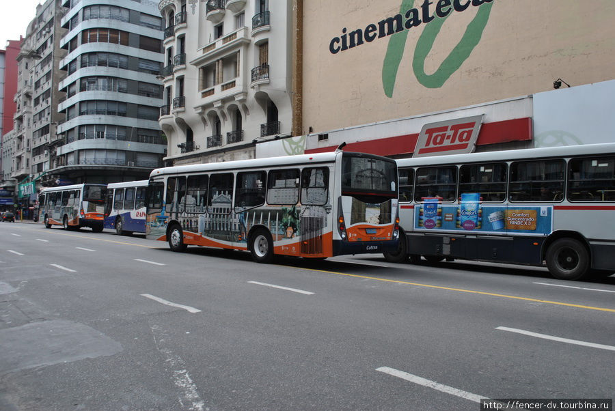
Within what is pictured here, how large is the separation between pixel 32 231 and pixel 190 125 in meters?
13.5

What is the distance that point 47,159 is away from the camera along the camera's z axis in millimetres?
66812

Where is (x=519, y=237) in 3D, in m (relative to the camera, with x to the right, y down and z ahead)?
(5.16, 0.79, 11.66)

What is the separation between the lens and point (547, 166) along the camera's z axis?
11.3 metres

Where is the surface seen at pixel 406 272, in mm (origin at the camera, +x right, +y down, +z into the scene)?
(2441, 1647, 11852)

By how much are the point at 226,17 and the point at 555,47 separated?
2269cm

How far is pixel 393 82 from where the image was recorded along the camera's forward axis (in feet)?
77.1

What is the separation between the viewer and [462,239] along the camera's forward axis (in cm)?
1274

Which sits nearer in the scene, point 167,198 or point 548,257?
point 548,257

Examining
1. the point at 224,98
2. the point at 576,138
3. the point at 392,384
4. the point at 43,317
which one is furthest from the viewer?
the point at 224,98

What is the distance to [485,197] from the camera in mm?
12375

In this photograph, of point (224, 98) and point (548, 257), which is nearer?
point (548, 257)

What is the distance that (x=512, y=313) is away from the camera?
22.5 feet

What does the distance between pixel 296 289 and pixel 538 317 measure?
4.05m

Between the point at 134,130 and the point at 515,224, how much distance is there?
5354 cm

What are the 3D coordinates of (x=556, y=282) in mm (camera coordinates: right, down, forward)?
(5365, 1671, 10328)

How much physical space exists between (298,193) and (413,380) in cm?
859

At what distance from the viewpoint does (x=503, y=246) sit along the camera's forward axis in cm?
1192

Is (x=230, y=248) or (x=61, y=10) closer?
(x=230, y=248)

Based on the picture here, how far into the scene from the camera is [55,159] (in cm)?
6294

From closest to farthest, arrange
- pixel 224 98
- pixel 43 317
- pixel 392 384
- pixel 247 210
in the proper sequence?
pixel 392 384, pixel 43 317, pixel 247 210, pixel 224 98

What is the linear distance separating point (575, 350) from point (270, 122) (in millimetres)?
26727

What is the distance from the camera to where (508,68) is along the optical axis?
759 inches
